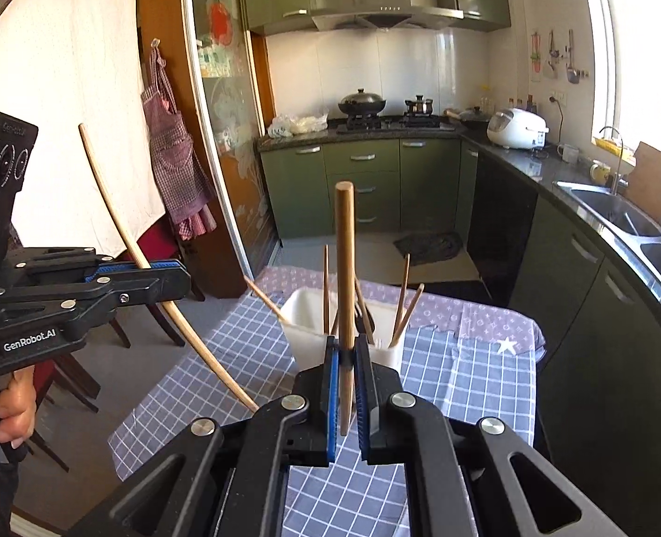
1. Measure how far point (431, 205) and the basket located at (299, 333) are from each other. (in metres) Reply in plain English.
The distance of point (431, 205) from the basket located at (299, 333) is about 1.75 metres.
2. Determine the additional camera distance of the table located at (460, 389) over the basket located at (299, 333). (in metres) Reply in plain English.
The table located at (460, 389) is more remote from the camera than the basket located at (299, 333) by 0.05 metres.
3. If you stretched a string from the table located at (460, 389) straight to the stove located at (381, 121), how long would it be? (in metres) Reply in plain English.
A straight line from the table located at (460, 389) to the stove located at (381, 121) would be 1.89 metres long.
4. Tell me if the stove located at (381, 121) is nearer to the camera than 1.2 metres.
Nope.
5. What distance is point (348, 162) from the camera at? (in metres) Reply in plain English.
The distance from the camera to point (348, 162) comes out to 1.69 metres.
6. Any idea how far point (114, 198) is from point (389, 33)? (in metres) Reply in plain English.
The distance from point (114, 198) to point (389, 33) is 2.04 metres.
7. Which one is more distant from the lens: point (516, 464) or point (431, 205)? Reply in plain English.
Between point (516, 464) and point (431, 205), the object deeper in the scene is point (431, 205).
